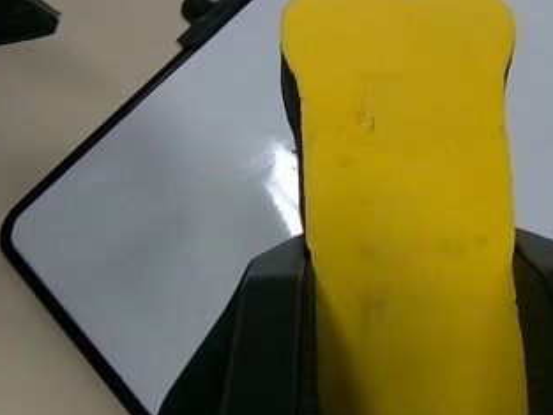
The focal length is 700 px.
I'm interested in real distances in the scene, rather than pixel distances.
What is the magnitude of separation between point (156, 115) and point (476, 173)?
17.7 cm

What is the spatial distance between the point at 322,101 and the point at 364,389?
1.57 inches

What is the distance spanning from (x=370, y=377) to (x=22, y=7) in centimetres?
12.9

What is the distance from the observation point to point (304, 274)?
8.5cm

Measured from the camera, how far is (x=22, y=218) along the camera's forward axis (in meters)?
0.242

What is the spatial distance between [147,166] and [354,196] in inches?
6.39

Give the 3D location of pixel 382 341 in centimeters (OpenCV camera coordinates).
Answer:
(1.3, 1.6, 8.5)

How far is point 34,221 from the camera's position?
241 millimetres

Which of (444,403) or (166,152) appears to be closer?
(444,403)

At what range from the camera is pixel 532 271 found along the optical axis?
0.082 m

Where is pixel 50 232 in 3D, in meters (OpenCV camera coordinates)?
(-0.075, 0.008, 0.239)

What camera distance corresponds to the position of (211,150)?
9.58 inches

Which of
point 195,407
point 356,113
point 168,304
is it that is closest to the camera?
point 195,407

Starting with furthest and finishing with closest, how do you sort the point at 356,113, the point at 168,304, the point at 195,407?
the point at 168,304
the point at 356,113
the point at 195,407

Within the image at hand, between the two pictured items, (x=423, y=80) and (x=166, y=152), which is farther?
(x=166, y=152)

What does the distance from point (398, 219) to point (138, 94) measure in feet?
0.610

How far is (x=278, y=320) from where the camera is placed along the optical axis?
2.96 inches

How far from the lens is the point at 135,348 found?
21.4cm

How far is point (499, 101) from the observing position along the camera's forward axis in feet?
0.317

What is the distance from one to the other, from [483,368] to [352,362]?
1.6 cm

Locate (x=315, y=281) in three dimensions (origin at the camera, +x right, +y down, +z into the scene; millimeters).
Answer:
(5, 9, 88)

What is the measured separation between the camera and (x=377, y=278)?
3.45 inches

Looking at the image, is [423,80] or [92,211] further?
[92,211]
